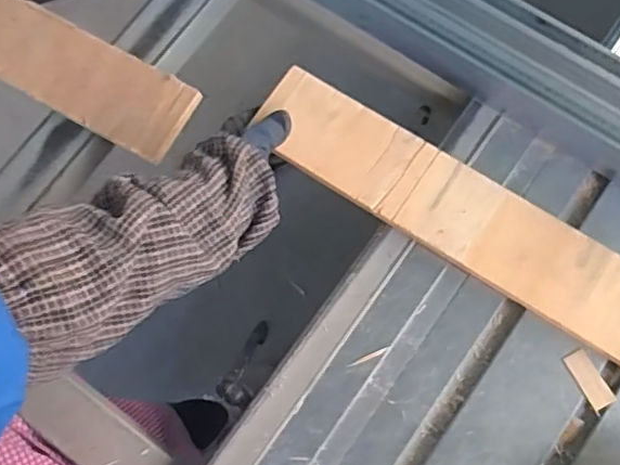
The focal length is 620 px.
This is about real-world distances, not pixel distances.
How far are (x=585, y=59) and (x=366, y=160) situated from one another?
0.221 metres

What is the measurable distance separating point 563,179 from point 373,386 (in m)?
0.280

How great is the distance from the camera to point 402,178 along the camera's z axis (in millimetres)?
607

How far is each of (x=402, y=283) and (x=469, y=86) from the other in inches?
8.64

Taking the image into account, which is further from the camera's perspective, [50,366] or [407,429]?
[407,429]

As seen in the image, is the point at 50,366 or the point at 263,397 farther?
the point at 263,397

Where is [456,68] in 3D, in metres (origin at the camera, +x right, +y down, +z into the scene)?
(0.149, -0.163, 0.636)

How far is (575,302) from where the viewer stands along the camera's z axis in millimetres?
562

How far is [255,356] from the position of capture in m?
0.625

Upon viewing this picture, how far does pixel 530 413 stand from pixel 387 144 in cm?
28.8

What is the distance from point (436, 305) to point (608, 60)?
0.278 m

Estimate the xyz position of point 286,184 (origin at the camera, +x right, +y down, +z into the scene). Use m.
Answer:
(-0.021, -0.044, 0.610)

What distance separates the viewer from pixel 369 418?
552 mm

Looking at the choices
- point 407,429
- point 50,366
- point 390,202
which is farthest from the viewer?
point 390,202

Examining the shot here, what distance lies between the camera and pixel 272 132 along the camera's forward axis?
617 mm

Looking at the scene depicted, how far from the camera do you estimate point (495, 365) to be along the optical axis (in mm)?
557

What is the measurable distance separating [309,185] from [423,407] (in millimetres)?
235

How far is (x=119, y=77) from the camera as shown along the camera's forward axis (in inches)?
26.29

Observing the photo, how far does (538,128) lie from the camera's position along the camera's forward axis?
627 mm

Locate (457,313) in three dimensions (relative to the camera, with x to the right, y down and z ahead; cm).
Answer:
(14.1, 7.8, 57.8)

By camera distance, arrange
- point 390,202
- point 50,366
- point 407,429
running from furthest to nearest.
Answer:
point 390,202
point 407,429
point 50,366

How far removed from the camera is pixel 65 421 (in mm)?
596
